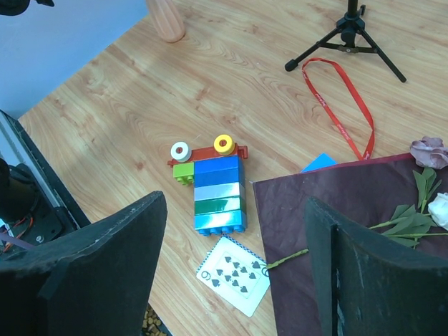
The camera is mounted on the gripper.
**Question:** To slide the smaller purple rose at x=429, y=151 away from the centre of the photo, which side of it should I push, left or right?
[1] left [2] right
**Answer:** 1

**Question:** Suppose the smaller purple rose at x=429, y=151 were carried across to the other side of the gripper. Would the gripper then be to the left of it, as the camera sees it?
[1] yes [2] no
**Answer:** 2

